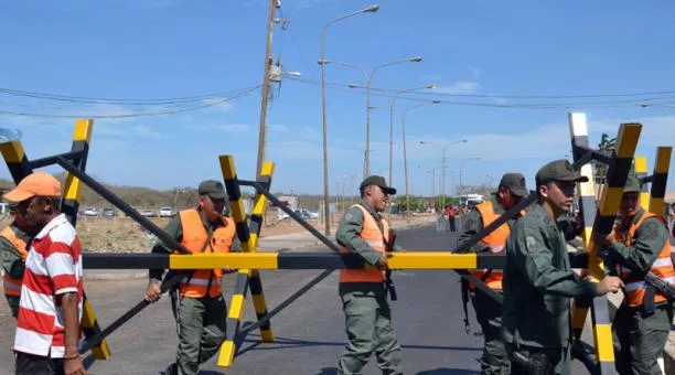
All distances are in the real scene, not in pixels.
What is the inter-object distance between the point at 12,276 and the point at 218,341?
5.55 feet

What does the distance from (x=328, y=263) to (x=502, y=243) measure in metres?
1.44

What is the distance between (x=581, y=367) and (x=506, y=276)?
3.58 metres

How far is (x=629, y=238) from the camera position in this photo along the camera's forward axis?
5016 millimetres

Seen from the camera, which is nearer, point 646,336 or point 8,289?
point 646,336

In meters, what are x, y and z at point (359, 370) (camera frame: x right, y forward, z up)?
(0.16, 5.44, -1.37)

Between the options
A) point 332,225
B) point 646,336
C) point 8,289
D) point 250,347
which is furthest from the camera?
point 332,225

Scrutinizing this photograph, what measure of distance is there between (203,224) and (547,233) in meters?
3.21

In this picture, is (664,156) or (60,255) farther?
(664,156)

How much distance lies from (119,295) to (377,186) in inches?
308

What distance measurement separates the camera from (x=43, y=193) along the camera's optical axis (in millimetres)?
3732

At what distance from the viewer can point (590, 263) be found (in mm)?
4863

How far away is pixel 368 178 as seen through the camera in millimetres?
5793

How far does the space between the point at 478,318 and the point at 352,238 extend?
1248 millimetres

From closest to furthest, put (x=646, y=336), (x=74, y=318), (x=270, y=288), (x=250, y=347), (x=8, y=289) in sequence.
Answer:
(x=74, y=318) → (x=646, y=336) → (x=8, y=289) → (x=250, y=347) → (x=270, y=288)

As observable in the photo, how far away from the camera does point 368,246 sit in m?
5.32

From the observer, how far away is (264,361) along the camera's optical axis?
23.5 ft

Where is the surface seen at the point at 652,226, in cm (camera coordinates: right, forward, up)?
(208, 479, -26)

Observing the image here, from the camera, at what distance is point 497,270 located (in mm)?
5703

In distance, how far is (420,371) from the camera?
22.3 feet

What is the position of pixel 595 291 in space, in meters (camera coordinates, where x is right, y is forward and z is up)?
(1.23, 3.46, -0.50)

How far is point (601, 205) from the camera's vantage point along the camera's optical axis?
15.0 ft

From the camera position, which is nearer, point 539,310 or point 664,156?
point 539,310
